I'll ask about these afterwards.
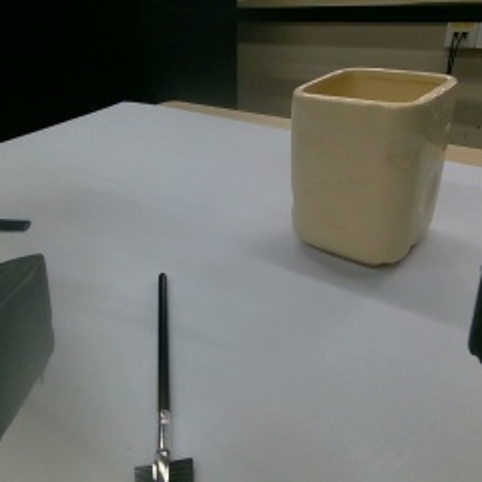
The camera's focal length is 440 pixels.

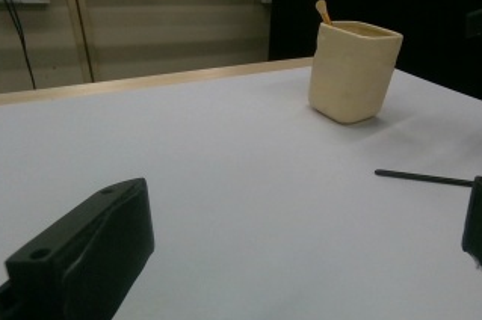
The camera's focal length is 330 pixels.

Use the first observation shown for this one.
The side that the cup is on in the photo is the right.
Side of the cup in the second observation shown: right.
